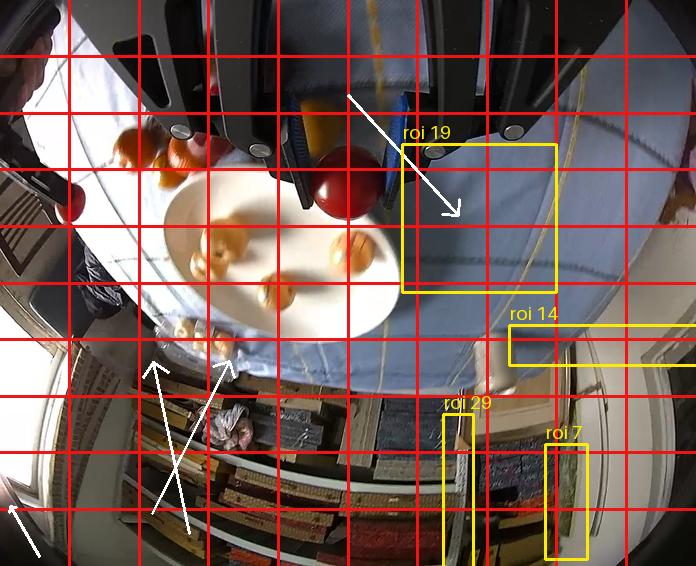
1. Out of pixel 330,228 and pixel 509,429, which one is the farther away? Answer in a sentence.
Of pixel 330,228 and pixel 509,429, the more distant from the viewpoint is pixel 509,429.
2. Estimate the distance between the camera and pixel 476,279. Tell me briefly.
Along the camera's viewing axis, pixel 476,279 is 271 mm out.
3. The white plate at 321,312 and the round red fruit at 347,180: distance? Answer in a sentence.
As the crow flies, the white plate at 321,312 to the round red fruit at 347,180 is 253 mm.
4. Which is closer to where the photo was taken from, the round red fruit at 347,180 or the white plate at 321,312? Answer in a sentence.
When the round red fruit at 347,180 and the white plate at 321,312 are compared by distance to the camera, the closer is the round red fruit.
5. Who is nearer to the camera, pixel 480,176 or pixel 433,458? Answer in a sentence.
Measured from the camera, the closer of pixel 480,176 and pixel 433,458 is pixel 480,176.
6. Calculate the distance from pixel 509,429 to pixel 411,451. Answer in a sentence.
Measured point to point, pixel 509,429 and pixel 411,451 are 479 mm apart.
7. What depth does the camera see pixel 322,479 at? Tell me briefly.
The camera is separated from pixel 322,479 by 949 mm.
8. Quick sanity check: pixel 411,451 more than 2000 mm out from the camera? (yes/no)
no
